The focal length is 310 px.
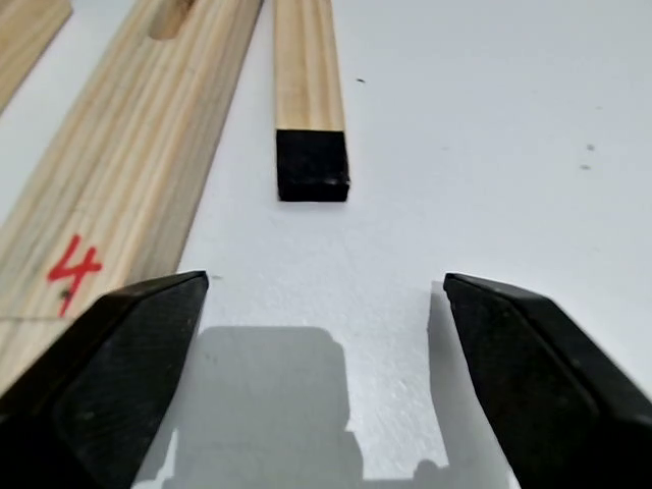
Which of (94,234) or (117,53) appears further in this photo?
(117,53)

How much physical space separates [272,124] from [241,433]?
119mm

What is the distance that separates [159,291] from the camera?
0.245 feet

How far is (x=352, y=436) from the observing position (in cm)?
9.1

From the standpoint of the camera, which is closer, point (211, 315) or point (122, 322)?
point (122, 322)

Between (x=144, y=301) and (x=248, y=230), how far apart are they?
0.05 m

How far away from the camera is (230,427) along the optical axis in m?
0.09

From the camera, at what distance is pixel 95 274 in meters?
0.09

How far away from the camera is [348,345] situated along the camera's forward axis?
10.1 cm

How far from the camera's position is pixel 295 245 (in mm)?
113

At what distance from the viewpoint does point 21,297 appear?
8.5 cm

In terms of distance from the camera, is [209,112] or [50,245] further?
[209,112]

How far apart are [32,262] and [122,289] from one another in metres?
0.04

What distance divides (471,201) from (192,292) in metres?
0.11

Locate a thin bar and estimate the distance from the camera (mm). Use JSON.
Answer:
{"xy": [305, 83], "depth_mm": 133}

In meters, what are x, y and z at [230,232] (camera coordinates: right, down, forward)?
(-0.035, -0.011, 0.114)

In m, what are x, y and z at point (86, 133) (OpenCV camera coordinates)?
(-0.085, -0.046, 0.109)

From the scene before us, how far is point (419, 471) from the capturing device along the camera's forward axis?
0.291ft
